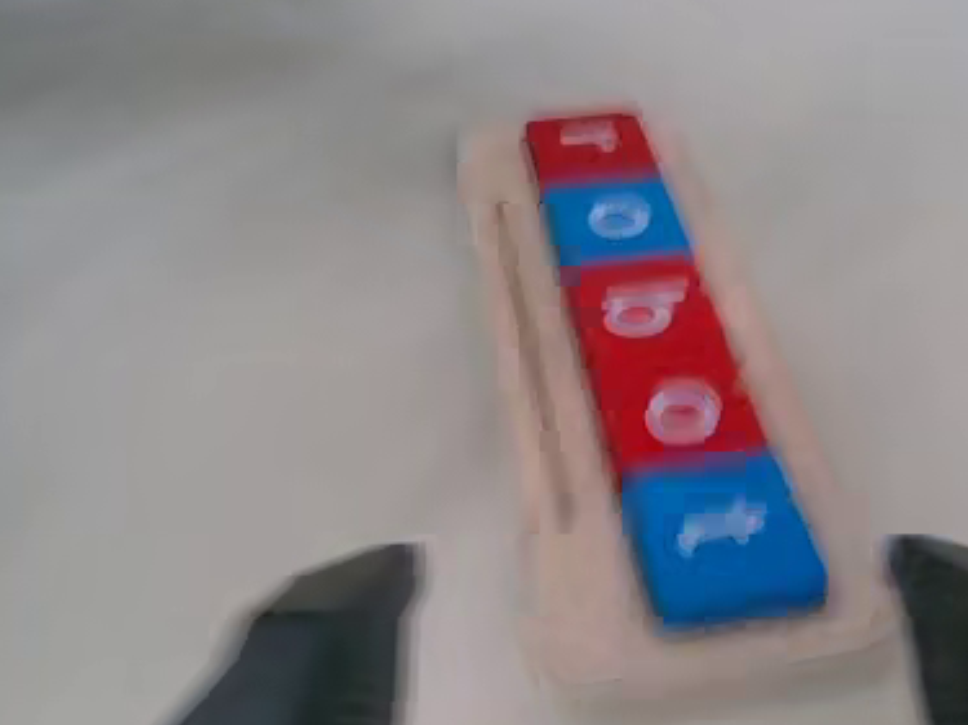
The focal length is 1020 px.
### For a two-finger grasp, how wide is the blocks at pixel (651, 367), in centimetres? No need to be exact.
3 centimetres

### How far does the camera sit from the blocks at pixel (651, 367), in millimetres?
204 millimetres

